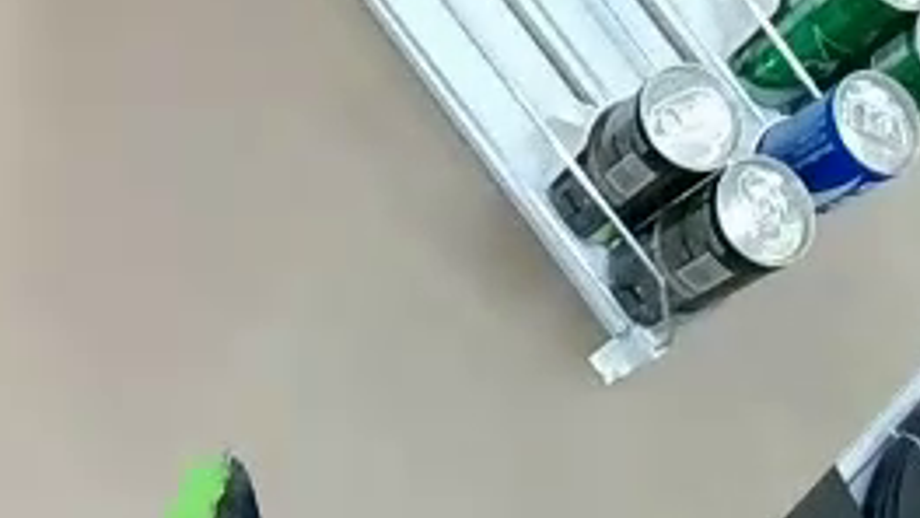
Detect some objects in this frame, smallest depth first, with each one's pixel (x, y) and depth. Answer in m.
- black soda can: [753, 218], 0.552 m
- black soda can: [683, 124], 0.555 m

